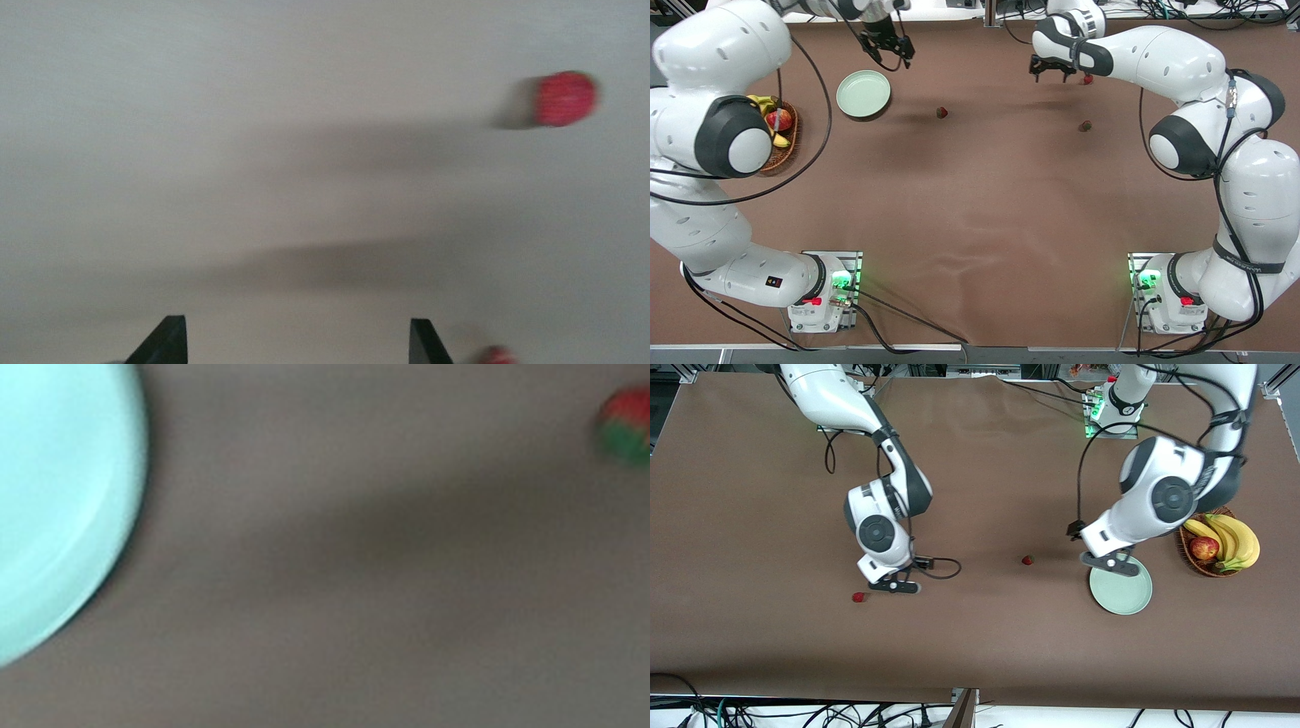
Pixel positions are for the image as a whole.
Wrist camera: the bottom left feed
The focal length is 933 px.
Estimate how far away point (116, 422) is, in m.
0.35
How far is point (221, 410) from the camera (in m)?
0.37
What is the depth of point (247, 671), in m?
0.40
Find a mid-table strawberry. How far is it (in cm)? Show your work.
Pixel: (637, 424)
Opposite edges: (628, 464), (648, 387)
Apparent size = √((648 − 628)² + (464 − 387)²) = 80 px
Actual size ≈ 3.2 cm
Distance = focal length × actual size / apparent size = 933 × 3.2 / 80 = 37.3 cm
